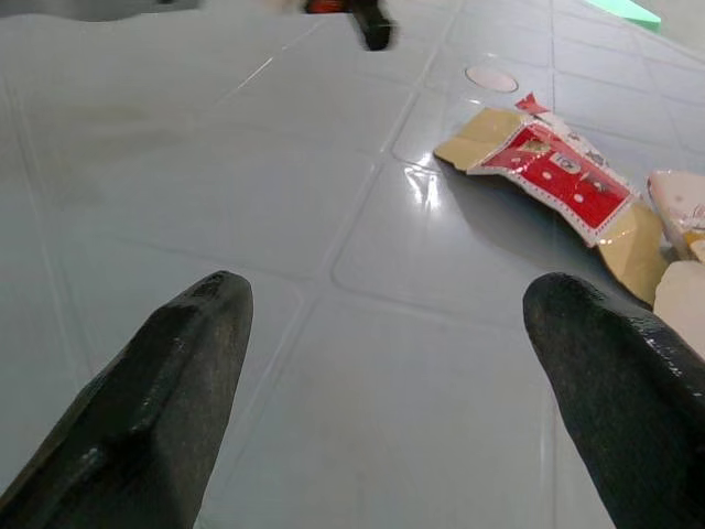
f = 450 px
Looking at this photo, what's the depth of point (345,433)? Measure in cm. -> 14.9 centimetres
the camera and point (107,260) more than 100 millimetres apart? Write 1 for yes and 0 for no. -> 1
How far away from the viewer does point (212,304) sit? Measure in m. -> 0.079 metres
